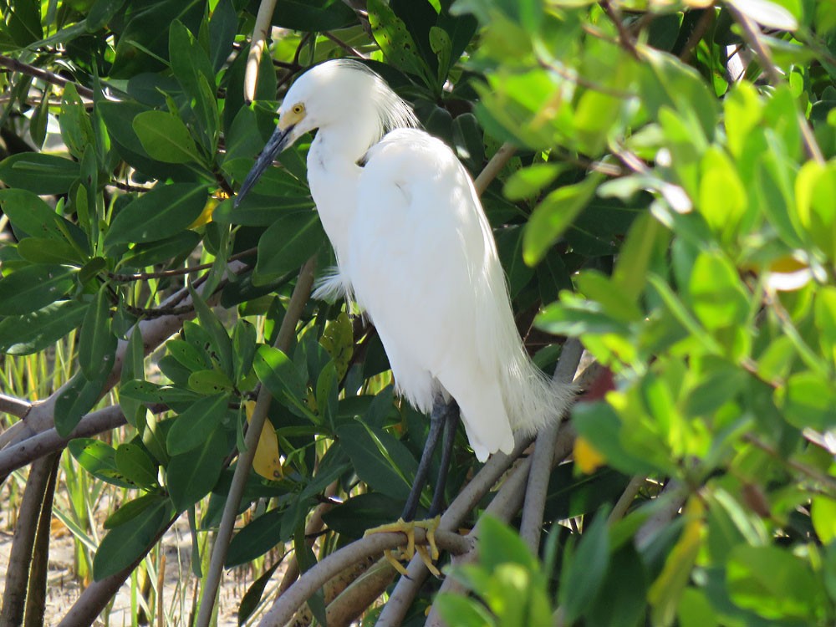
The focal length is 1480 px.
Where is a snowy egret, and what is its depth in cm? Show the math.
Position in the image: (416, 260)
Endpoints: (316, 66), (510, 451)
Span in the image = sqrt((510 - 316)**2 + (451 - 66)**2) = 431 px
Physical span ~ 35.5 cm
Distance = focal length * physical span / span in the image = 1480 * 35.5 / 431 = 121.9 cm
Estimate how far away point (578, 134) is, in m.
0.657
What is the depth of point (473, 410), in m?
1.197
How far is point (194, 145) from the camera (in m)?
1.050
